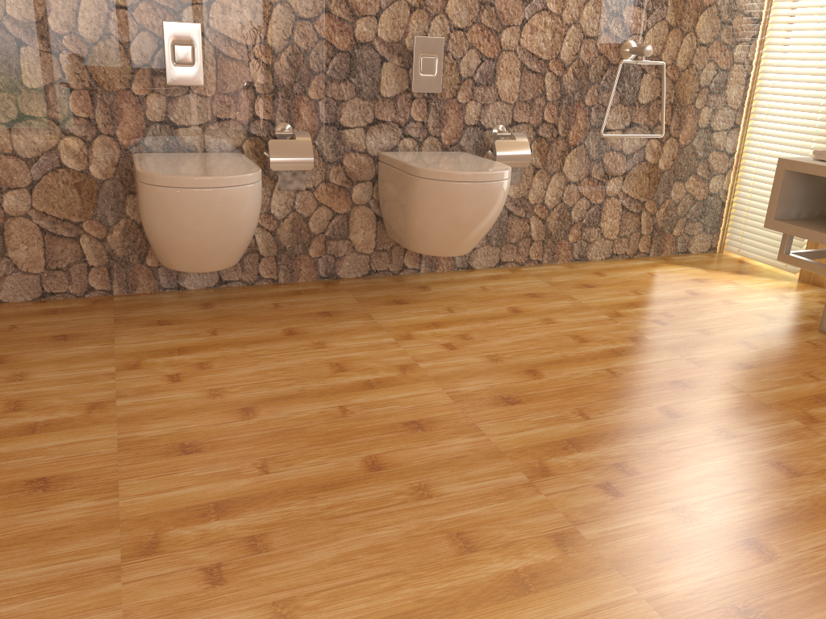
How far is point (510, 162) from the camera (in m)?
2.813
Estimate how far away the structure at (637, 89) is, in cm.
299.9
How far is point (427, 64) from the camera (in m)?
2.692
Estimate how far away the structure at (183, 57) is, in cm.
237.4
